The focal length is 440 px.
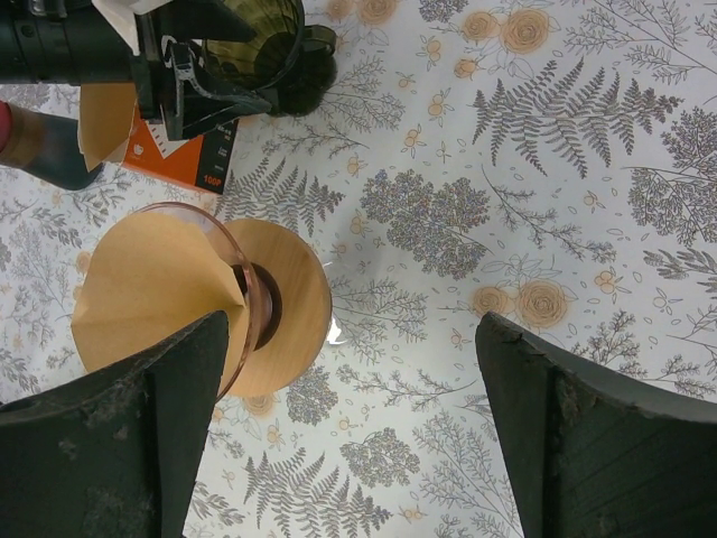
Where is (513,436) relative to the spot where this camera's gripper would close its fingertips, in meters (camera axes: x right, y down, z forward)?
(0.044, 0.027, -0.032)

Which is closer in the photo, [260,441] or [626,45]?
[626,45]

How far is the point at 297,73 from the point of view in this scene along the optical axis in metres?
0.410

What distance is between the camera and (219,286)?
0.216 m

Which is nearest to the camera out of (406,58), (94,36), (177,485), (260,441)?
(177,485)

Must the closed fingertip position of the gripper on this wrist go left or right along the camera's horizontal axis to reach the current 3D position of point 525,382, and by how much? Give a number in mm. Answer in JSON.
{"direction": "right", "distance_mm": 44}

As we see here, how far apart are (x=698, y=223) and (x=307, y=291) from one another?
29.8 centimetres

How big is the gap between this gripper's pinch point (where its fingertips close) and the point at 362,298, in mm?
270

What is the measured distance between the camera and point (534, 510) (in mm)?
104

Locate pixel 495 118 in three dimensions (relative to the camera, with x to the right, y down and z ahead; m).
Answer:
(0.123, -0.134, 0.386)

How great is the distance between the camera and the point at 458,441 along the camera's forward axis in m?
0.380

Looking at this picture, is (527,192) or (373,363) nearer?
(527,192)

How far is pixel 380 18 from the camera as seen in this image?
0.431m

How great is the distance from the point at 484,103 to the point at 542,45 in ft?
0.218

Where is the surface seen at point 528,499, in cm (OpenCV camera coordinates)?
(4.3, 5.7, 10.8)

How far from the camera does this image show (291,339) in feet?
0.926

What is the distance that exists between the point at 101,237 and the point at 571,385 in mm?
591

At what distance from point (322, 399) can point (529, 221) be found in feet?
0.827

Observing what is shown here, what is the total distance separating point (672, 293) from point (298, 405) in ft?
1.107

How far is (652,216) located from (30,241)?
72.3 cm

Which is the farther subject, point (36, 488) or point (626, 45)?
point (626, 45)

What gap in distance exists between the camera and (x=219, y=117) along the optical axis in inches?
13.71

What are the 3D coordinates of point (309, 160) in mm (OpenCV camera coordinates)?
(-48, -112, 449)

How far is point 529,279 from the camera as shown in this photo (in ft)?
1.207

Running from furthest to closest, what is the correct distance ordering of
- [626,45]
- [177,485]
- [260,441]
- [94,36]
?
[260,441]
[626,45]
[94,36]
[177,485]

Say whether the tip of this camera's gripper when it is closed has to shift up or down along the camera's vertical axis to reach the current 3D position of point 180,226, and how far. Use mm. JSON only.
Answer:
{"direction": "up", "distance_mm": 39}

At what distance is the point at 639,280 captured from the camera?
13.37 inches
